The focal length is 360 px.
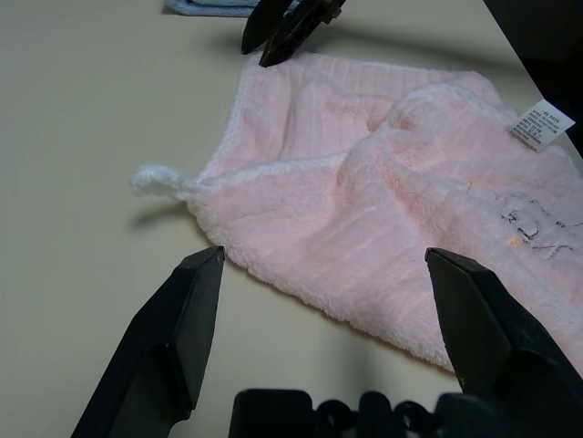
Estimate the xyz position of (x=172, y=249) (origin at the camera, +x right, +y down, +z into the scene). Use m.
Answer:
(-0.063, 0.014, 0.191)

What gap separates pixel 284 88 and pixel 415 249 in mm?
186

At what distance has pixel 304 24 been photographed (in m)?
0.32

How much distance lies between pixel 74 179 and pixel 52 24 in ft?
0.86

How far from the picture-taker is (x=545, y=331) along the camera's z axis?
77 mm

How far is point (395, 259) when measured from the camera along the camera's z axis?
0.647 feet

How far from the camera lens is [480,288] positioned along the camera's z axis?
3.52 inches

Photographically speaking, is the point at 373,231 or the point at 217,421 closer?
the point at 217,421

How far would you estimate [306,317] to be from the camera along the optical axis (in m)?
0.17

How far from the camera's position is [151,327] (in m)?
0.08

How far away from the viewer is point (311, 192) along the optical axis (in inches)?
8.75

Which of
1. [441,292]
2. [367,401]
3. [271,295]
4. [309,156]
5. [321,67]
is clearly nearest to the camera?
[367,401]

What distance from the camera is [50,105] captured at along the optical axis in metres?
0.28

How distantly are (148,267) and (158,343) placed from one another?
120 mm

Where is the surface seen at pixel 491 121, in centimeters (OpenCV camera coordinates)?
(13.8, -7.0, 24.8)

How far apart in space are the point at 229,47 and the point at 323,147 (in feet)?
0.59

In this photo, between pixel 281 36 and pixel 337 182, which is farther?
pixel 281 36

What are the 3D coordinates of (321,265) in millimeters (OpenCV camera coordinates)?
(15, 22, 189)

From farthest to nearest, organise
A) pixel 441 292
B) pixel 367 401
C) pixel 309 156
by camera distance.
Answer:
pixel 309 156, pixel 441 292, pixel 367 401

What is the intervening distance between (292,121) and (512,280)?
6.87 inches

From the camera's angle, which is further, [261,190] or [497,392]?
[261,190]

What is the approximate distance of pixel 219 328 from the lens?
16.5 cm

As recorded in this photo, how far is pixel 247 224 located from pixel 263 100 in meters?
0.14
